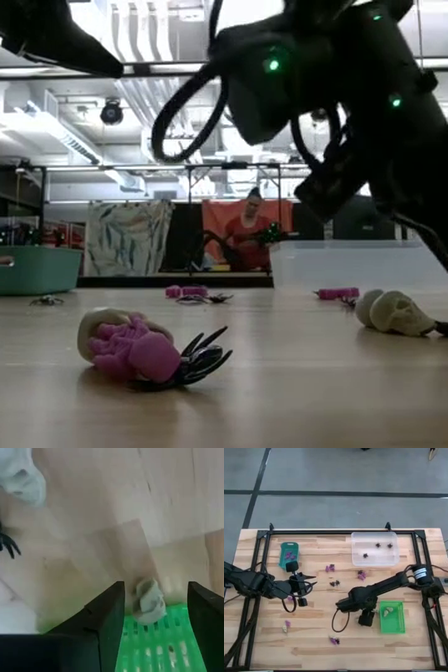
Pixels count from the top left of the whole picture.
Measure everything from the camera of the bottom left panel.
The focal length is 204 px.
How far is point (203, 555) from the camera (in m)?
0.12
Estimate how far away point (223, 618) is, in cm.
7.1
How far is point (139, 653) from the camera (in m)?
0.12
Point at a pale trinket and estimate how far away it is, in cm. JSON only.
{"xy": [148, 599], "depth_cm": 12.9}
